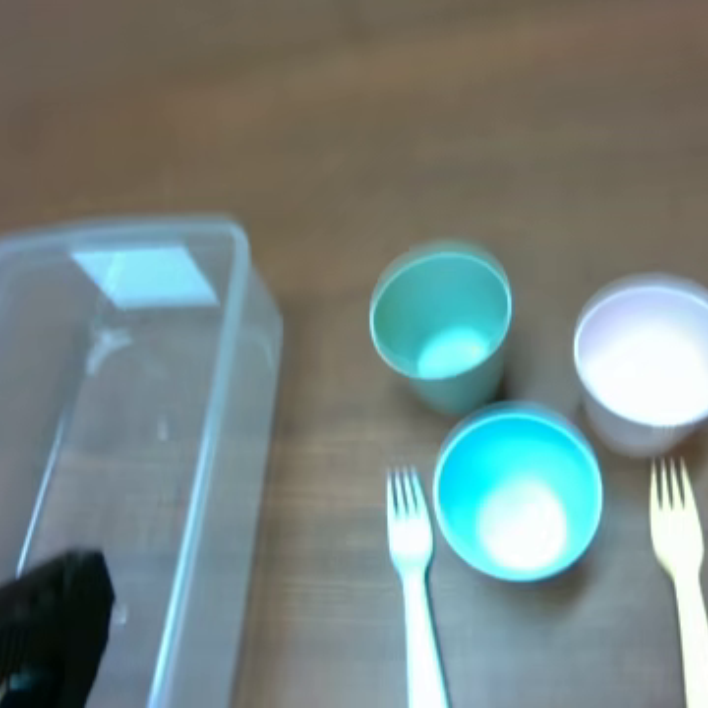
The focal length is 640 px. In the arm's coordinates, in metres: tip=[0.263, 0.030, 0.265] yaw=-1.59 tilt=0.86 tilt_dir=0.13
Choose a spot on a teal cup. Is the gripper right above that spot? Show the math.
Teal cup: pixel (441, 303)
Where the gripper would land: (492, 621)
Gap right in the picture ≈ -0.021 m
Gap up in the picture ≈ 0.180 m
Picture right, in the arm's axes = (cos(yaw), sin(yaw)) = (cos(-1.59), sin(-1.59)) = (-0.019, -1.000)
Picture up, in the arm's axes = (-sin(yaw), cos(yaw)) = (1.000, -0.019)
Move = gap right × picture right + gap up × picture up = -0.021 × (-0.019, -1.000) + 0.180 × (1.000, -0.019) = (0.180, 0.018) m
Target = tip + move = (0.263, 0.030) + (0.180, 0.018) = (0.443, 0.048) m
Distance to move = √(0.180² + 0.018²) = 0.181 m
Lined up (within 0.02 m)? 0.181 ≥ 0.02, so no
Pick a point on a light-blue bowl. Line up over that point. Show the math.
Light-blue bowl: pixel (516, 469)
Where the gripper would land: (492, 621)
Gap right in the picture ≈ 0.017 m
Gap up in the picture ≈ 0.078 m
Picture right, in the arm's axes = (cos(yaw), sin(yaw)) = (cos(-1.59), sin(-1.59)) = (-0.019, -1.000)
Picture up, in the arm's axes = (-sin(yaw), cos(yaw)) = (1.000, -0.019)
Move = gap right × picture right + gap up × picture up = 0.017 × (-0.019, -1.000) + 0.078 × (1.000, -0.019) = (0.078, -0.018) m
Target = tip + move = (0.263, 0.030) + (0.078, -0.018) = (0.341, 0.012) m
Distance to move = √(0.078² + (-0.018)²) = 0.080 m
Already lined up (within 0.02 m)? 0.080 ≥ 0.02, so no
